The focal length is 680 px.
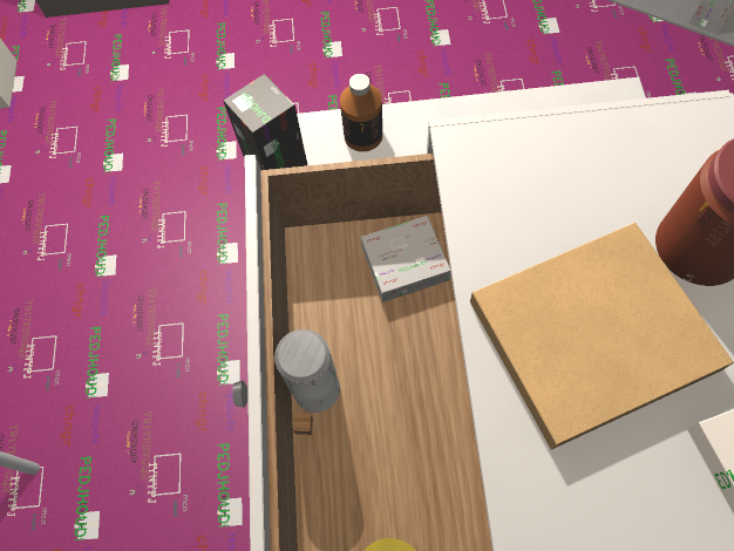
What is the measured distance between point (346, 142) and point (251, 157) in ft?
1.331

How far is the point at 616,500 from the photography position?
1.821 ft

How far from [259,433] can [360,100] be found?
0.577m

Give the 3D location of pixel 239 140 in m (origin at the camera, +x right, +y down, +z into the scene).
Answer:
(-0.183, -0.195, 0.973)

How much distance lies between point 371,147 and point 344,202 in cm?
31.2

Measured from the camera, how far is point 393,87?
198.8 centimetres

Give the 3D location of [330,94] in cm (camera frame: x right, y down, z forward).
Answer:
(-10.9, -53.1, 198.7)

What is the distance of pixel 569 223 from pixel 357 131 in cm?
47.9

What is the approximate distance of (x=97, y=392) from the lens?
164.6cm

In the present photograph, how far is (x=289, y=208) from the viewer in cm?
81.0

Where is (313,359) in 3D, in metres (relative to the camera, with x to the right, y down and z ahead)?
(-0.051, 0.079, 0.640)

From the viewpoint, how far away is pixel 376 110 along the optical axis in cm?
102.4

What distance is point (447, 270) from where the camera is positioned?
78.7 centimetres

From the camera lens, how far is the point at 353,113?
1.018m

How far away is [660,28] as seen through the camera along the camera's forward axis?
80.05 inches

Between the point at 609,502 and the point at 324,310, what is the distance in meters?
0.380

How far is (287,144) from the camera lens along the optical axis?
3.128ft
